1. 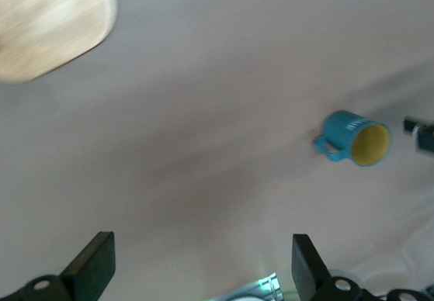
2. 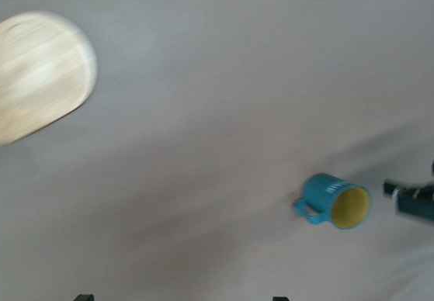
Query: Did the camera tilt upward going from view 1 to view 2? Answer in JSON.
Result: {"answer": "yes"}
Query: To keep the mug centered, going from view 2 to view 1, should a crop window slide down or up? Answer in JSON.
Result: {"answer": "up"}
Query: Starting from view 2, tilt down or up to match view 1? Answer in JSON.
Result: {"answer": "down"}
